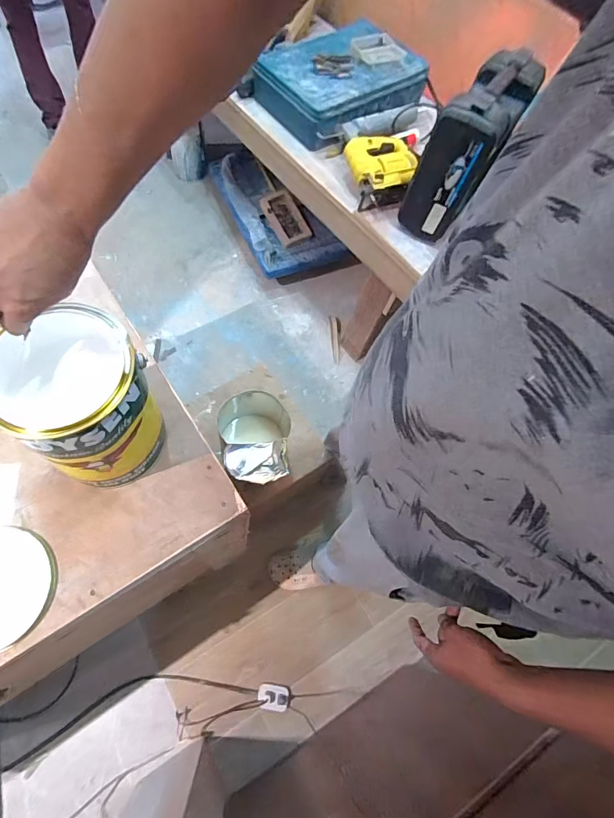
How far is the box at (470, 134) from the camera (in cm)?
95.4
